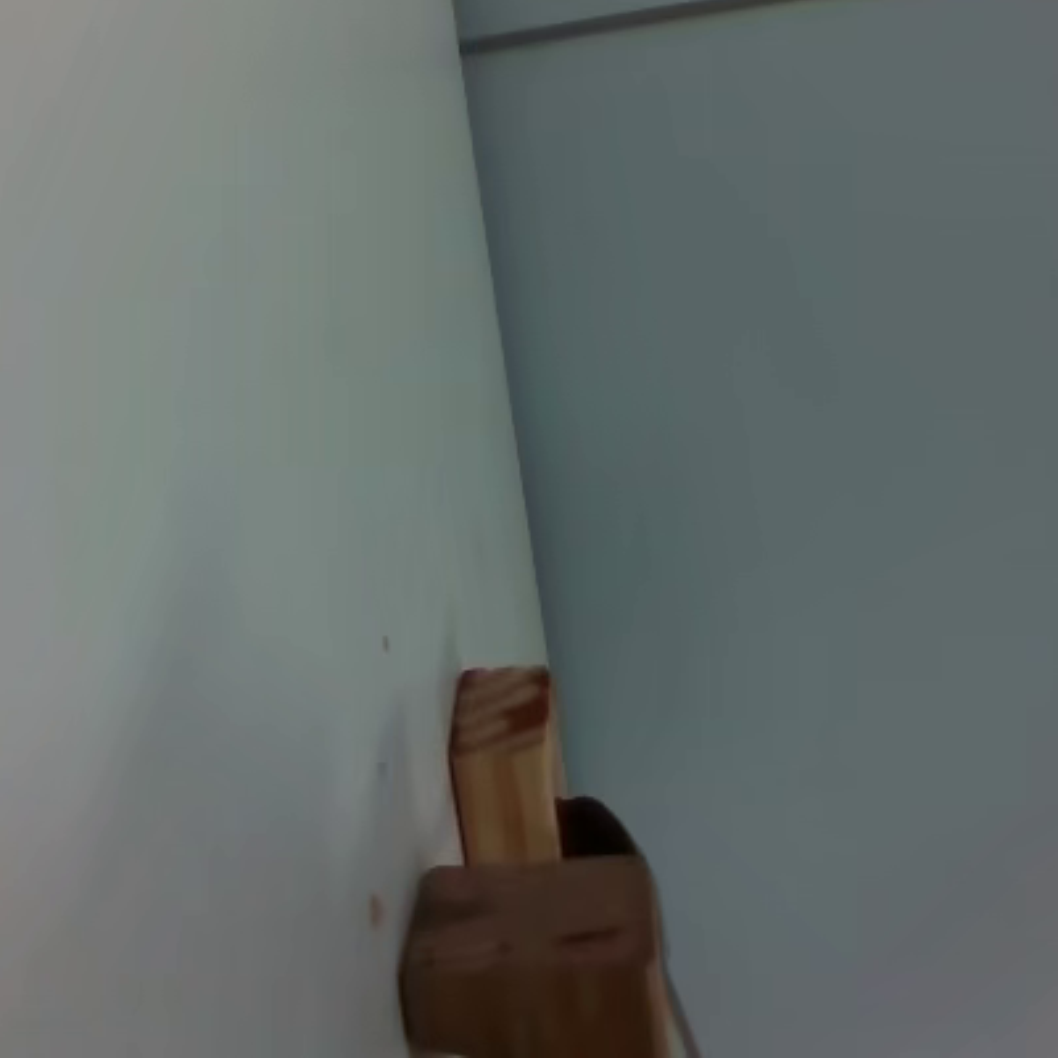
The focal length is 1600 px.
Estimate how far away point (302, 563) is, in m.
0.174
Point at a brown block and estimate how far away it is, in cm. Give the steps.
Pixel: (529, 959)
Opposite edges: (404, 957), (655, 957)
Size in the image = 655 - 404 = 251 px
Actual size: about 3.1 cm
Distance from the camera = focal length * actual size / size in the image = 1600 * 3.1 / 251 = 19.8 cm
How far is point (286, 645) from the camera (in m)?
0.162
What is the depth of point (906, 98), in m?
0.450
